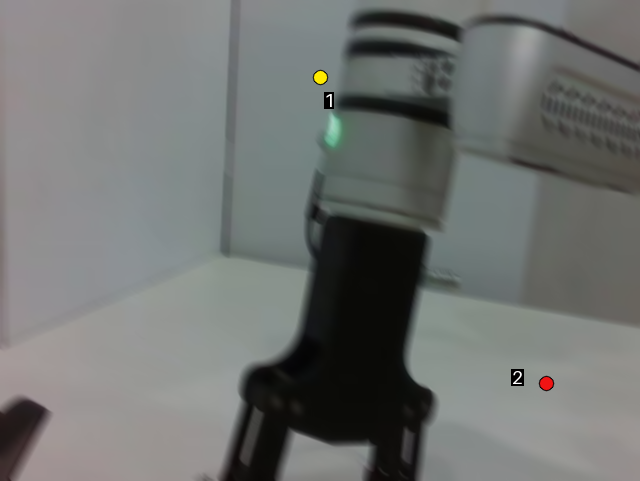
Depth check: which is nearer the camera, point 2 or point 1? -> I'd say point 2.
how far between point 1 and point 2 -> Approximately 44.5 cm.
